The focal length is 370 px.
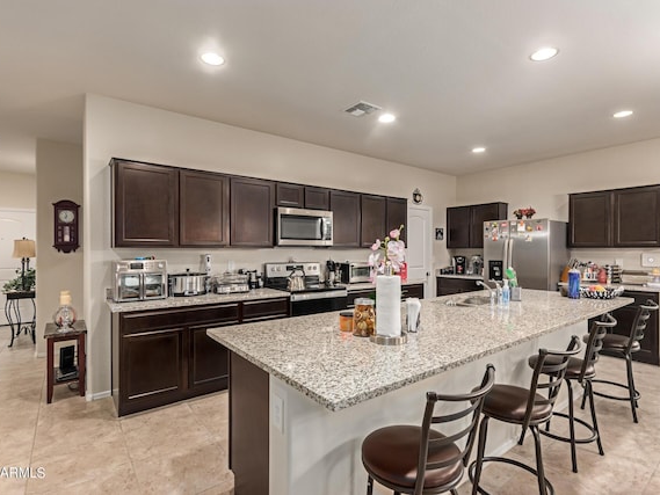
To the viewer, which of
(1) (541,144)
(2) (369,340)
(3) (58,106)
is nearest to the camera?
(2) (369,340)

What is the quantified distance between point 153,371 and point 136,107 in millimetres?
2519

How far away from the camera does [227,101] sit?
11.7 ft

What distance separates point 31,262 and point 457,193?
8236 mm

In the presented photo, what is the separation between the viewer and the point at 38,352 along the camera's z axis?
4.70 m

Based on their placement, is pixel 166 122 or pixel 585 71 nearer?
pixel 585 71

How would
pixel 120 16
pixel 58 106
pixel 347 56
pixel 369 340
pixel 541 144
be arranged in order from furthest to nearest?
1. pixel 541 144
2. pixel 58 106
3. pixel 347 56
4. pixel 120 16
5. pixel 369 340

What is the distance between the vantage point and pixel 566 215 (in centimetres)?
549

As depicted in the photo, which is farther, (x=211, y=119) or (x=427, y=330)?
(x=211, y=119)

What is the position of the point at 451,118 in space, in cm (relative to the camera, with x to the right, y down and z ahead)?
(134, -141, 399)

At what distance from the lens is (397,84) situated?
3154 mm

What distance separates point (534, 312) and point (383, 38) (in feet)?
7.18

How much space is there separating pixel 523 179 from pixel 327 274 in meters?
3.71

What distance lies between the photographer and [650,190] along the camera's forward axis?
14.8 ft

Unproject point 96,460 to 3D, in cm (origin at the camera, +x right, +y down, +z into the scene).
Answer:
(-153, 141, 243)

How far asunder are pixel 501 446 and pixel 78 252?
523 cm

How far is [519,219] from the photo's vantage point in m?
5.42

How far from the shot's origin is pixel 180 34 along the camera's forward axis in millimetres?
2445

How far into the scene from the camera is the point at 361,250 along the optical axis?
5.53 metres

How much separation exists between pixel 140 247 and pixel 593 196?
5656mm

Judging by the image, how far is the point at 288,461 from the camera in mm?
1429

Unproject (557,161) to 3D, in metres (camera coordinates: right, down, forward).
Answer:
(3.52, -1.33, 5.61)

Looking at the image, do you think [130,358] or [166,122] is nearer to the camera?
[130,358]
